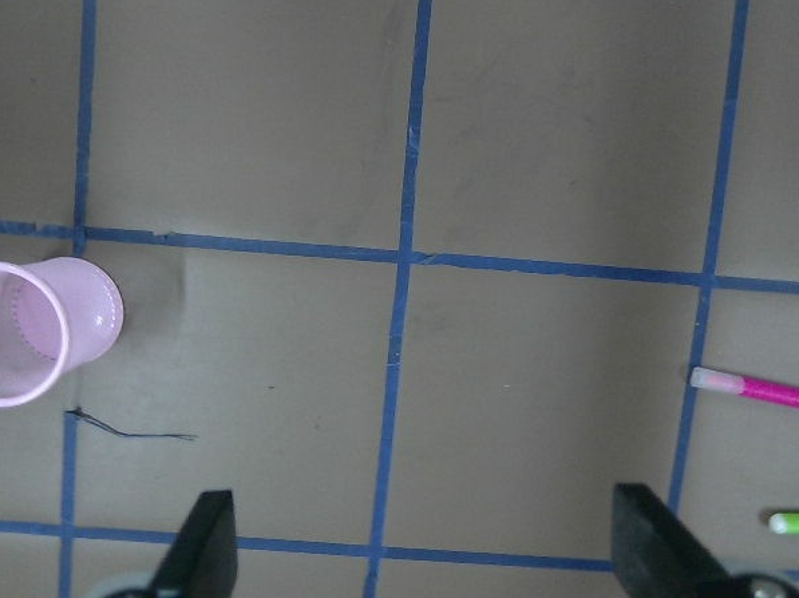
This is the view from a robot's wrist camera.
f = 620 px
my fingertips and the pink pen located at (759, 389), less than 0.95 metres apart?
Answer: yes
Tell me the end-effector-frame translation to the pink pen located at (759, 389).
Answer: right: 0.290 metres, down: 0.067 metres and forward: 0.322 metres
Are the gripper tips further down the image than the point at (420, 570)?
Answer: no
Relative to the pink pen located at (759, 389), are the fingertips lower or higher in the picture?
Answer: lower
